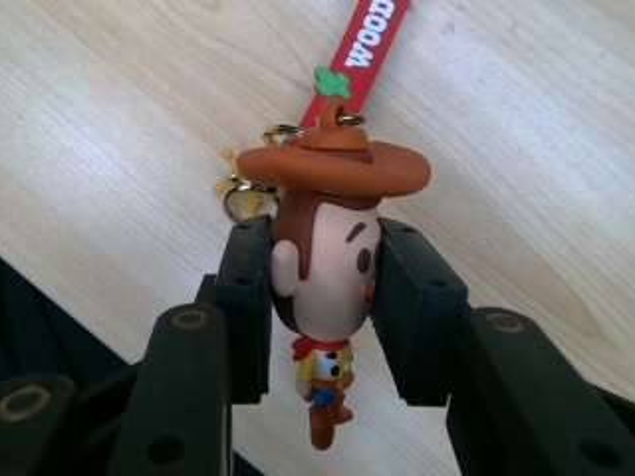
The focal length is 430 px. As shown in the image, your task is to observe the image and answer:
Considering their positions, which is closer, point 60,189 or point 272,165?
point 272,165

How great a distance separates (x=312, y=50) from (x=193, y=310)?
123 mm

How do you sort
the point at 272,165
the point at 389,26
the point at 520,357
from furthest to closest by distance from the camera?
1. the point at 389,26
2. the point at 272,165
3. the point at 520,357

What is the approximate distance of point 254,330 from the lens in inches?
3.08

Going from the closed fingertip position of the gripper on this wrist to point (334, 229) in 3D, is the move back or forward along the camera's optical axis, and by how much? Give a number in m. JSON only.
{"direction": "back", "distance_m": 0.023}

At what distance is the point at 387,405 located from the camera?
17.5 centimetres

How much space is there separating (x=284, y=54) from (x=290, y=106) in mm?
19

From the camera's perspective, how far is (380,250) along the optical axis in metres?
0.099

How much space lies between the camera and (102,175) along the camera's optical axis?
168 mm

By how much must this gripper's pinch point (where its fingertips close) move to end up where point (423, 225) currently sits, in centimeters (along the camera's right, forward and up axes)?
(3.9, 5.5, 1.1)

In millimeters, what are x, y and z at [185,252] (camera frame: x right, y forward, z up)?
(-53, 171, -6)

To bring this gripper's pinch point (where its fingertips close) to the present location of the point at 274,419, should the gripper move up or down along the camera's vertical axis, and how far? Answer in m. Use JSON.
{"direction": "down", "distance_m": 0.069}

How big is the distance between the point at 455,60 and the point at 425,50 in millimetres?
12

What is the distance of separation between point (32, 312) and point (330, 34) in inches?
8.50

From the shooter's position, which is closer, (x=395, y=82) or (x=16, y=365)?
(x=395, y=82)

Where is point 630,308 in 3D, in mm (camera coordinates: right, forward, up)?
(117, 170, -27)

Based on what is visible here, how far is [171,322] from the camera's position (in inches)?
2.80

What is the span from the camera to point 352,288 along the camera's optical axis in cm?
9.2

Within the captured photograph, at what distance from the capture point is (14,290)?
0.758 ft

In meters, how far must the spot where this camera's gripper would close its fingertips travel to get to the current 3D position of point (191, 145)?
0.086

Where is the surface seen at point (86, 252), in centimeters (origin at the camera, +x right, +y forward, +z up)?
(-9.6, 17.1, -0.6)

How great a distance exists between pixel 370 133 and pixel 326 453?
130 mm

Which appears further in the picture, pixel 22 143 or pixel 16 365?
pixel 16 365

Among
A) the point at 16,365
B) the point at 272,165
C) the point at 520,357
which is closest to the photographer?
the point at 520,357

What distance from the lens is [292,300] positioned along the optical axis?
0.093 m

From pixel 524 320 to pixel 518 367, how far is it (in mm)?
15

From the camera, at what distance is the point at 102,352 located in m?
0.229
